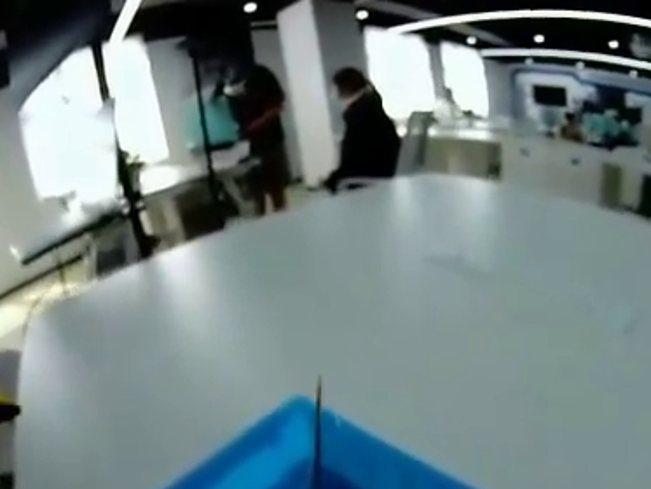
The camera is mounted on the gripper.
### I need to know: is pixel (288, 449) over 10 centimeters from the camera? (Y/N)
Y

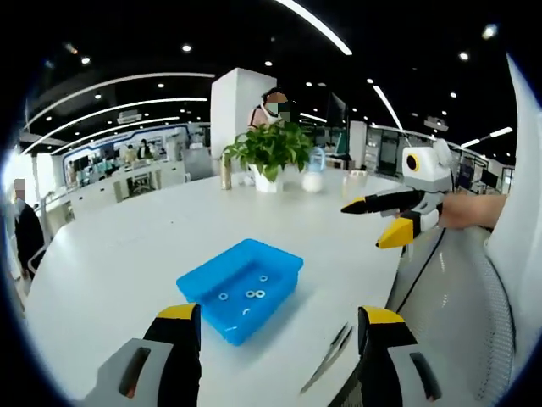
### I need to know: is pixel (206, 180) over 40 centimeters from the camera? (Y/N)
Y

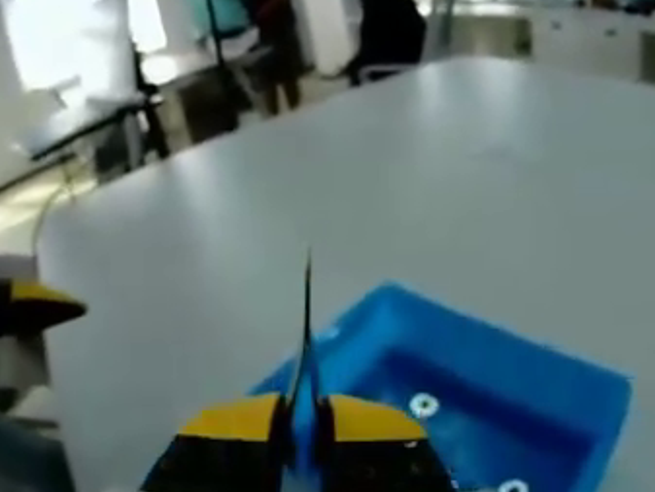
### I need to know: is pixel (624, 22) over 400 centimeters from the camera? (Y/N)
N

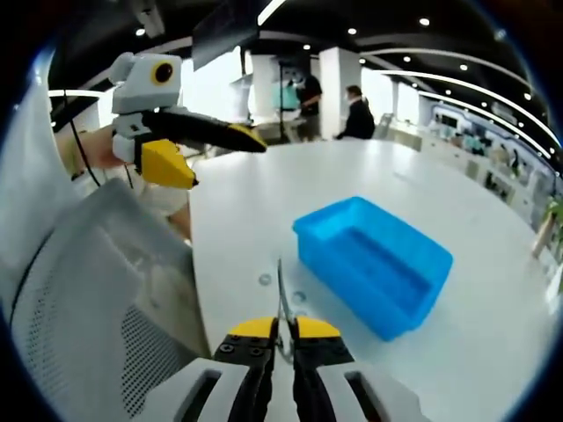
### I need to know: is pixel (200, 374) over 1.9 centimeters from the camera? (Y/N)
Y

